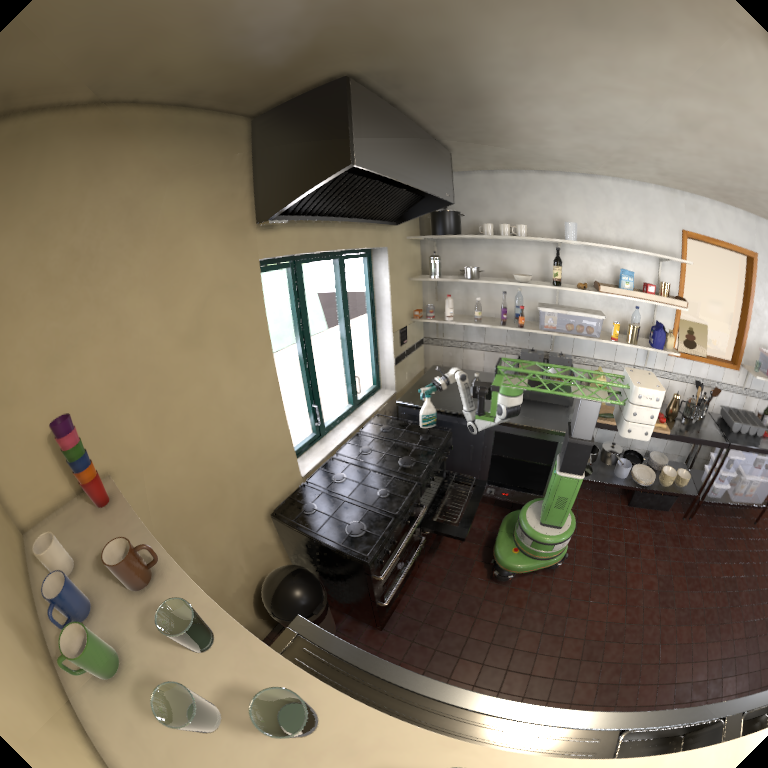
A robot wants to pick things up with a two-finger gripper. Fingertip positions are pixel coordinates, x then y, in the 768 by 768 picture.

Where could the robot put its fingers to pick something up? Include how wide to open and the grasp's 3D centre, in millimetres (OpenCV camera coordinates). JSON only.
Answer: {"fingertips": [[75, 667], [93, 629]], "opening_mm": 90, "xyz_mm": [-496, 438, 203]}

